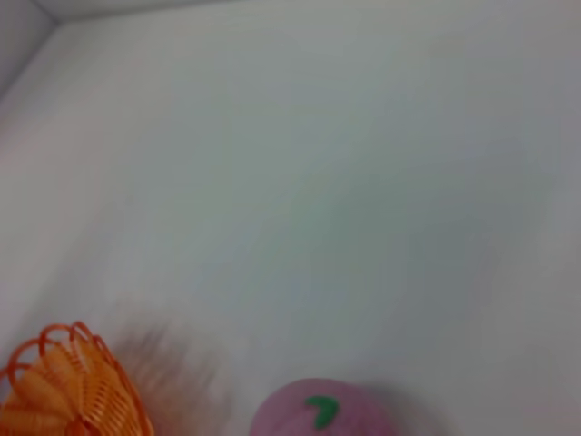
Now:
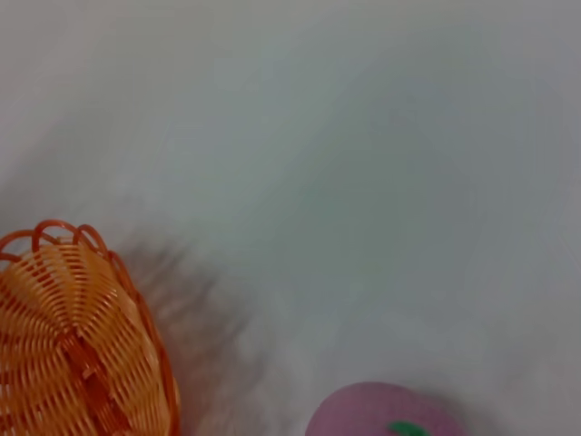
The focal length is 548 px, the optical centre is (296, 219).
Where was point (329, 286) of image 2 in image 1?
[275, 323]
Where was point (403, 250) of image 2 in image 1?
[327, 277]
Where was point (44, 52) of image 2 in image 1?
[51, 210]
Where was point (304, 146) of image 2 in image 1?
[246, 221]
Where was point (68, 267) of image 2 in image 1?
[70, 364]
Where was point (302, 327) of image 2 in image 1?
[258, 362]
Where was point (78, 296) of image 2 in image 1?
[81, 388]
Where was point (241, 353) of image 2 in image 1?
[212, 399]
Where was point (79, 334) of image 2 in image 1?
[84, 419]
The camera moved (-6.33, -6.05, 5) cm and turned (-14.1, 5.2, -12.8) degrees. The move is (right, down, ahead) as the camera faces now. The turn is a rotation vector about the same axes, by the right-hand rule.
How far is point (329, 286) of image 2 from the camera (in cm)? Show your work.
In image 1: (275, 323)
Lens distortion: small
With the camera's turn undone = (275, 323) rotated by (14.1, -5.2, 12.8) degrees = (218, 175)
Parallax in x = 218 - 329 = -111 px
Pixels from centre = 218 - 296 = -78 px
Depth = (focal length × move right - pixels from centre × move ahead) / parallax = (548 × (-6.33) - (-78) × 5) / (-111) = (-3468.84 - (-390)) / (-111) = -3078.84 / (-111) = 27.7 cm
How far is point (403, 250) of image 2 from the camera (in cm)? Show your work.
In image 1: (327, 277)
Lens distortion: small
With the camera's turn undone = (327, 277) rotated by (14.1, -5.2, 12.8) degrees = (279, 142)
Parallax in x = 279 - 403 = -124 px
Pixels from centre = 279 - 296 = -17 px
Depth = (focal length × move right - pixels from centre × move ahead) / parallax = (548 × (-6.33) - (-17) × 5) / (-124) = (-3468.84 - (-85)) / (-124) = -3383.84 / (-124) = 27.3 cm
